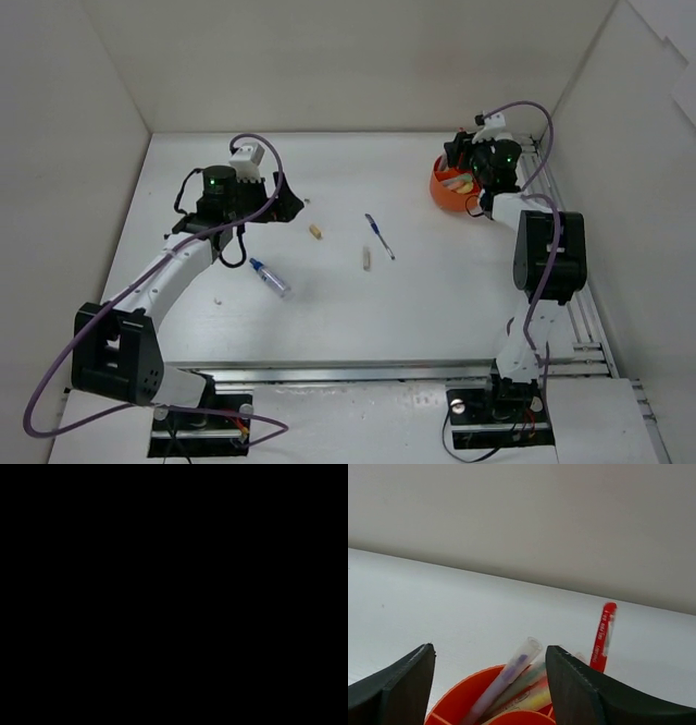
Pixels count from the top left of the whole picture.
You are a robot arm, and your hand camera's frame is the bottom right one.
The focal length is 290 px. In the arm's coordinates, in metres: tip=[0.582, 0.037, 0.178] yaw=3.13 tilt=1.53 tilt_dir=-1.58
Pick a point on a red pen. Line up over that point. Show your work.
Red pen: at (603, 636)
Going straight down, the gripper lands at: (494, 717)
Gap right in the image ≈ 0.126 m
Gap up in the image ≈ 0.112 m
Image right, in the arm's axes = (cos(yaw), sin(yaw)) = (cos(3.13), sin(3.13)) = (-1.000, 0.012)
Image up, in the arm's axes = (-sin(yaw), cos(yaw)) = (-0.012, -1.000)
Move = gap right · image right + gap up · image up = 0.126 · (-1.000, 0.012) + 0.112 · (-0.012, -1.000) = (-0.127, -0.110) m
Goal = tip + move = (0.582, 0.037) + (-0.127, -0.110) = (0.455, -0.073) m
Length of the move = √((-0.127)² + (-0.110)²) = 0.168 m
Lined up before the move (within 0.02 m)? 0.168 ≥ 0.02, so no
